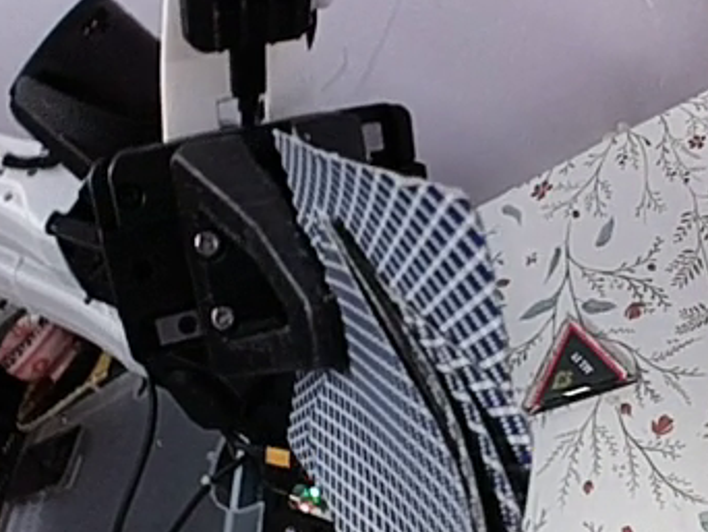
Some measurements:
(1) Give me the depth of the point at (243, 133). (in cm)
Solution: 19.3 cm, roughly.
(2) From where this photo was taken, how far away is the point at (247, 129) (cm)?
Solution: The camera is 19.9 cm from the point at (247, 129).
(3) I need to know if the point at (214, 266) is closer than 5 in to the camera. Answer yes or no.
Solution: No.
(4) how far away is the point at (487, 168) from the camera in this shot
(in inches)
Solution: It's 23.7 in away.
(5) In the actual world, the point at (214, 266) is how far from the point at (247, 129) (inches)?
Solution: I get 1.6 in.
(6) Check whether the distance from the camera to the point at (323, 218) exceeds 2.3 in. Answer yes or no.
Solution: Yes.
